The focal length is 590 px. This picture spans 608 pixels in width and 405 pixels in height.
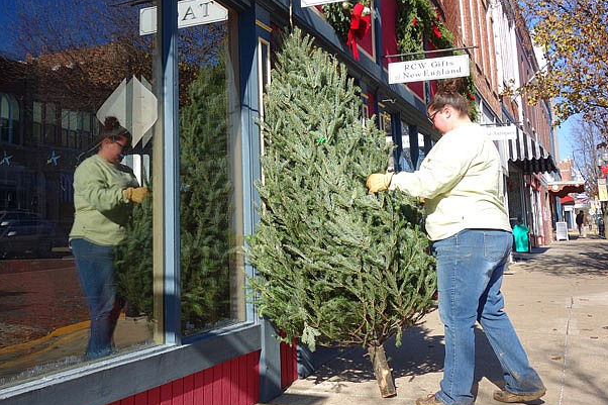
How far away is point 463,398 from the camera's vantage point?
3.67m

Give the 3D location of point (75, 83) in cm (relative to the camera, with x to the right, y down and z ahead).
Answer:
(-136, -71, 351)

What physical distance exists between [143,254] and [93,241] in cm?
30

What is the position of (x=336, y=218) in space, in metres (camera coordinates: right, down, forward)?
(0.20, 0.10, 3.68)

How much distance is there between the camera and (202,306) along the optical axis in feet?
12.8

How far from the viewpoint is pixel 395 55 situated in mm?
8331

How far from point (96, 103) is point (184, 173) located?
2.24 ft

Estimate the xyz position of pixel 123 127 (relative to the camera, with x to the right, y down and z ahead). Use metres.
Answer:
(-1.11, -0.46, 3.63)

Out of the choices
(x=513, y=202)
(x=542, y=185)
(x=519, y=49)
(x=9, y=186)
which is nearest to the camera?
(x=9, y=186)

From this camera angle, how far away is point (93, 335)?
125 inches

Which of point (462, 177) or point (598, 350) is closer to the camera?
point (462, 177)

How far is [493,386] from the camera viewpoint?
4439 mm

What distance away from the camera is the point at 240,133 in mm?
4494

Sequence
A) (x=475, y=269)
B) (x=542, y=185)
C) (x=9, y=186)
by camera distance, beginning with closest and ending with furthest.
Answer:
(x=9, y=186), (x=475, y=269), (x=542, y=185)

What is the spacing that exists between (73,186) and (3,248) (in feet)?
1.75

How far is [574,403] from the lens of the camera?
13.0 ft

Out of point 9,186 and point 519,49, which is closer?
point 9,186

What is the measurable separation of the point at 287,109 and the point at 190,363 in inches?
74.7

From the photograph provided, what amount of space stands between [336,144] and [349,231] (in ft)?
2.31

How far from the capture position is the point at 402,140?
9.16 m

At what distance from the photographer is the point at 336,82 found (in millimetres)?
4312

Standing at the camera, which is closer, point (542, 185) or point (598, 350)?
point (598, 350)

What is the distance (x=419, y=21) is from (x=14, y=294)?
26.6ft
